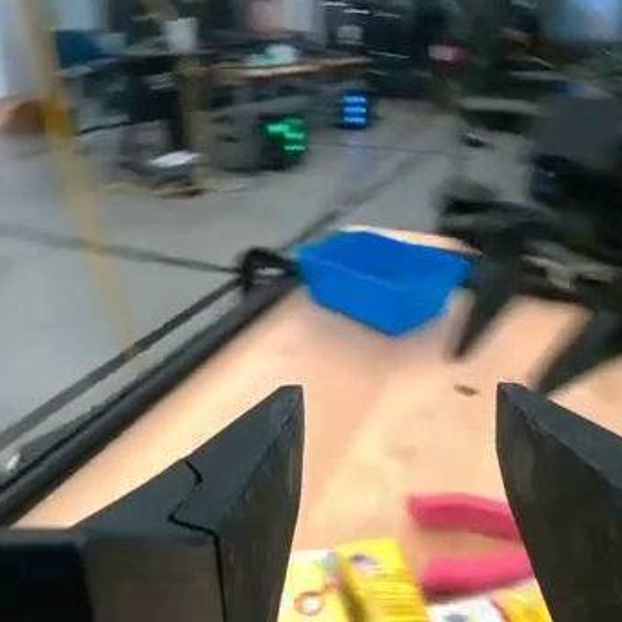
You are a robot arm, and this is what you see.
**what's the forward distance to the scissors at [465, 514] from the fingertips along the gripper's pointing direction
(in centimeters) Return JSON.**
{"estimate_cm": 18.2}

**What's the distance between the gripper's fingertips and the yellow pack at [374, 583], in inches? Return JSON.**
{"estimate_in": 8.4}

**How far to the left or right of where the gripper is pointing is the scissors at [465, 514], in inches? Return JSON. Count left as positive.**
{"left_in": -2.4}

